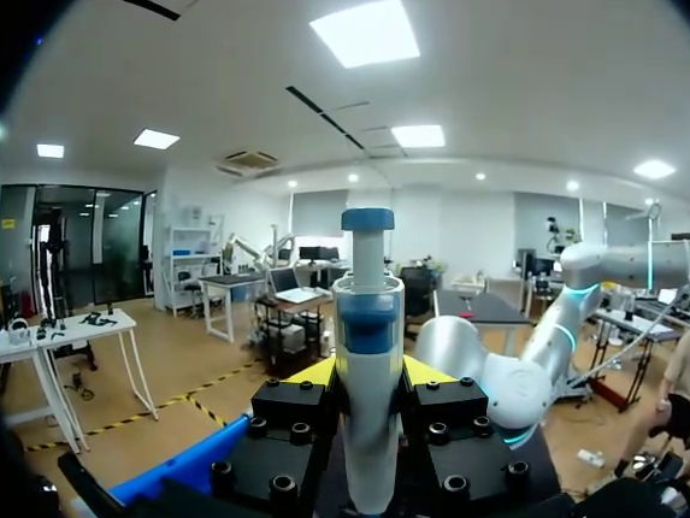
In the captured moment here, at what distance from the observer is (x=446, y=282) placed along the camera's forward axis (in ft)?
16.297

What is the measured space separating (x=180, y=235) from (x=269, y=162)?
214.0 centimetres

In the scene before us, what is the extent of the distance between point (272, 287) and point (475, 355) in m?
2.099

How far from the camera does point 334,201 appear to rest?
5.959 metres

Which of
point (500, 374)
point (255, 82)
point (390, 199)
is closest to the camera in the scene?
point (500, 374)

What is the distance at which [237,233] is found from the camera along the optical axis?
522.0 centimetres

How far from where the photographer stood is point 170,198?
3.814m

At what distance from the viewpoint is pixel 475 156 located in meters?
3.185

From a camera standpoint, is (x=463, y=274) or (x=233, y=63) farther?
(x=463, y=274)

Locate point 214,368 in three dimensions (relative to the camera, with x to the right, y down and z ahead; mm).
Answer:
(-1327, 1077, 2166)

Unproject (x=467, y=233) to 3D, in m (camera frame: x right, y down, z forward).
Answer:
(2.478, -0.535, 4.751)

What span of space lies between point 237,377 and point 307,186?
446.5cm

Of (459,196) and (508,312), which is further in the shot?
(459,196)

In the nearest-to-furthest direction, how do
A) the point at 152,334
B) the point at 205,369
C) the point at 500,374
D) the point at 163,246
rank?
the point at 500,374 < the point at 205,369 < the point at 152,334 < the point at 163,246

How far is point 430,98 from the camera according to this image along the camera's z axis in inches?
76.98

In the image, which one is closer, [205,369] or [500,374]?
[500,374]

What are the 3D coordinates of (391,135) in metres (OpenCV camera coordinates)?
(0.572, -1.578, 2.954)

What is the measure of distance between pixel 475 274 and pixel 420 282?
227.6 cm

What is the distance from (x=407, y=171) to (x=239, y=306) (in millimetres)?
3896

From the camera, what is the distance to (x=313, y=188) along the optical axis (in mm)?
5798

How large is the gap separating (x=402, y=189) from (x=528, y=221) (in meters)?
2.791

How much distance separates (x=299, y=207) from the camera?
6.363m

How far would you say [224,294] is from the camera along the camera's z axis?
4.310 meters
